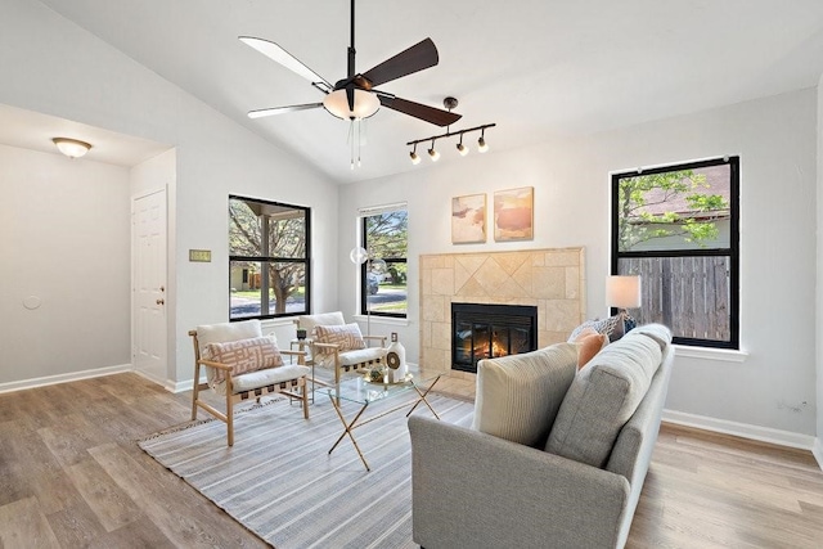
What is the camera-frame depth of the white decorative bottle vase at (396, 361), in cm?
301.0
